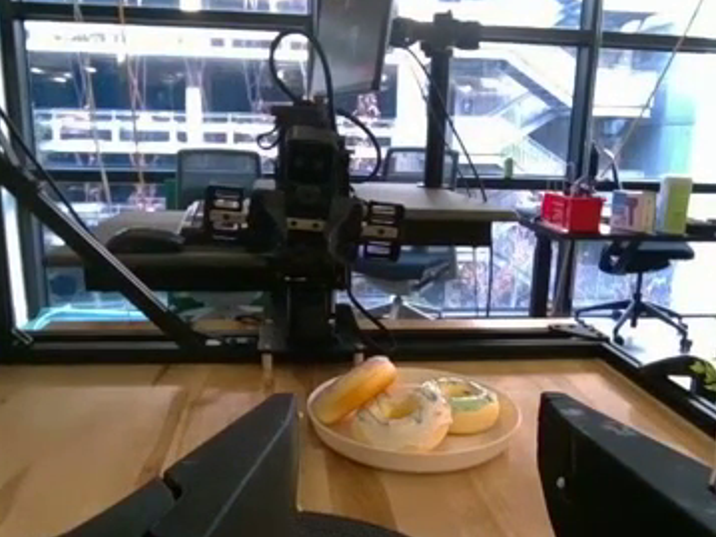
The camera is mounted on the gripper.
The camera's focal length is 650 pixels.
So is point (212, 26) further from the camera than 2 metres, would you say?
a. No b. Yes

b

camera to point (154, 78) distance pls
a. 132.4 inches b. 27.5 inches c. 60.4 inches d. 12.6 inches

a

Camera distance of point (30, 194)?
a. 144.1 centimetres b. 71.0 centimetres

b

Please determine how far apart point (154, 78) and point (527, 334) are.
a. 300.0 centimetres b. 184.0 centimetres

a

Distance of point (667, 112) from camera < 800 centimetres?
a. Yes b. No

a

